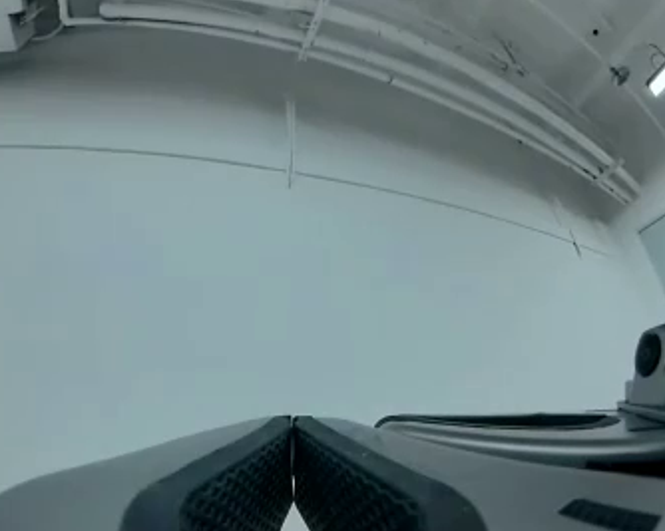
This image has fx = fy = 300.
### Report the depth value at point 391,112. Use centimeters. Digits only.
188

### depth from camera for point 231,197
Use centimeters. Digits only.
116

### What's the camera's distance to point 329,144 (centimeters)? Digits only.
151

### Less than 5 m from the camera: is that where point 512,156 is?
Yes.

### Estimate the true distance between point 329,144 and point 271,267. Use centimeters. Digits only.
79

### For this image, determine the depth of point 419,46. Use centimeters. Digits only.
141

